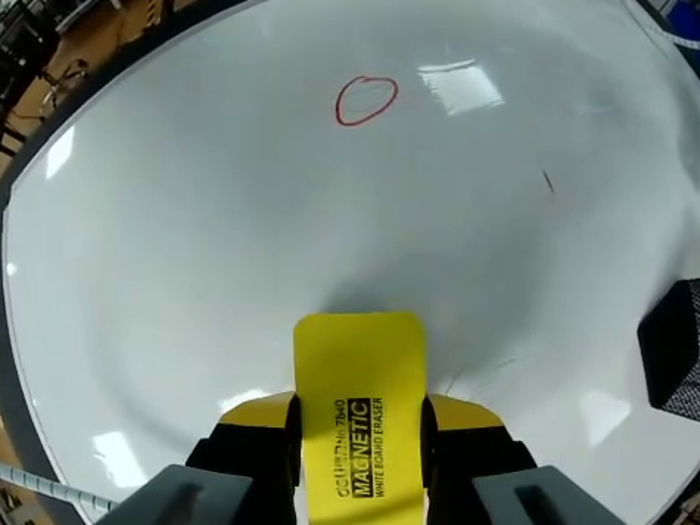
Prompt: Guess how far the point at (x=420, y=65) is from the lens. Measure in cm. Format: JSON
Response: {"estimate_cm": 15.9}

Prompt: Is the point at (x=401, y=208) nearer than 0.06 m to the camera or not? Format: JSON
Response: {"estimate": false}

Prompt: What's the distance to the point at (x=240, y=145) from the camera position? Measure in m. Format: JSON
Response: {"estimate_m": 0.158}

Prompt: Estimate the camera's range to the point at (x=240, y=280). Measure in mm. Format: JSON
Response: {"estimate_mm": 147}

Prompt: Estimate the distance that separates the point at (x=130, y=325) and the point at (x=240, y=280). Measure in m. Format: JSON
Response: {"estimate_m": 0.081}

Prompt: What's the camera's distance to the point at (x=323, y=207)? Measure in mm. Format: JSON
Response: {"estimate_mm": 149}

